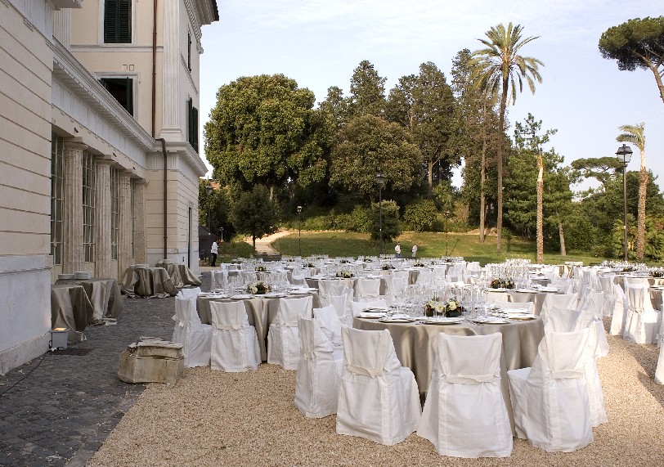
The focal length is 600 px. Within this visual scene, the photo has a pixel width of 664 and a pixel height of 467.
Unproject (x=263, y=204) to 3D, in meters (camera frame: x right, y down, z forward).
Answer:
(-3.82, -1.65, 33.84)

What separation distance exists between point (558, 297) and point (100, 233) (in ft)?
38.9

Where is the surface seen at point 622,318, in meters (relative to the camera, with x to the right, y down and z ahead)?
(4.90, 1.43, 10.20)

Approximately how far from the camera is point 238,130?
1709 inches

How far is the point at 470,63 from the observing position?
113ft

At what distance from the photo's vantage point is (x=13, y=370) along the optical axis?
7215 mm

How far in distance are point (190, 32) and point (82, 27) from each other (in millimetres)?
5611

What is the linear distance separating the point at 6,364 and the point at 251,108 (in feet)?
124

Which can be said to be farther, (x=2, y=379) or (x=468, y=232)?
(x=468, y=232)

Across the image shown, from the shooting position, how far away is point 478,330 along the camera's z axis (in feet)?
17.7

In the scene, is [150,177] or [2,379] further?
[150,177]

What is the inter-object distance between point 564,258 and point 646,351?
26751 millimetres

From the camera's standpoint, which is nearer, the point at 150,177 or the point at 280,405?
the point at 280,405

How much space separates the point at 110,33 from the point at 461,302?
723 inches

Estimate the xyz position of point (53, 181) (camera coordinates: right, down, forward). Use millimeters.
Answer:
(-5801, -1073, 12602)

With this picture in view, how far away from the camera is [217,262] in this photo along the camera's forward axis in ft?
121

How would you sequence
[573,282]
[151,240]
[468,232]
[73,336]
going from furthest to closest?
[468,232] > [151,240] > [573,282] > [73,336]

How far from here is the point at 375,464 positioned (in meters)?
4.30

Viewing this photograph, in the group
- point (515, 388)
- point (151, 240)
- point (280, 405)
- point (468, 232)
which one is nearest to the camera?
point (515, 388)

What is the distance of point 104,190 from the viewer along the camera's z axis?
617 inches

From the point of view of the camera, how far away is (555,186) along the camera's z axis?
121 ft

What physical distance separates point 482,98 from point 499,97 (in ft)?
31.6

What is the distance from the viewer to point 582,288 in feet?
35.3
